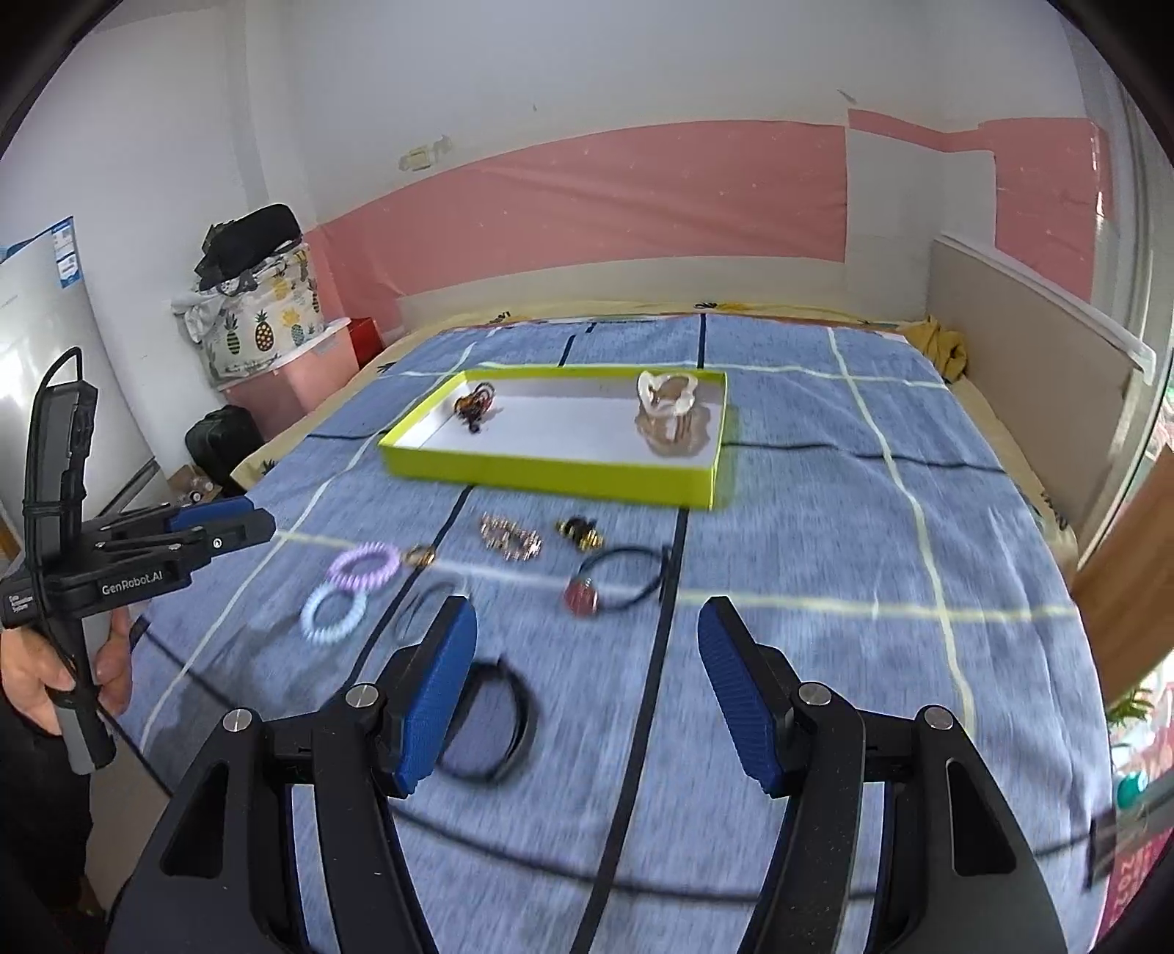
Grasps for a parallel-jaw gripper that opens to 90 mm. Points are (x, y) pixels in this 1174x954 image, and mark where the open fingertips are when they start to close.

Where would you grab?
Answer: [[549, 603], [616, 591]]

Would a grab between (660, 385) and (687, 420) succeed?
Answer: No

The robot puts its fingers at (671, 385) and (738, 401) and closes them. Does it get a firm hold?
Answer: No

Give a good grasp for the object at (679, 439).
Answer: [[630, 406], [708, 412]]

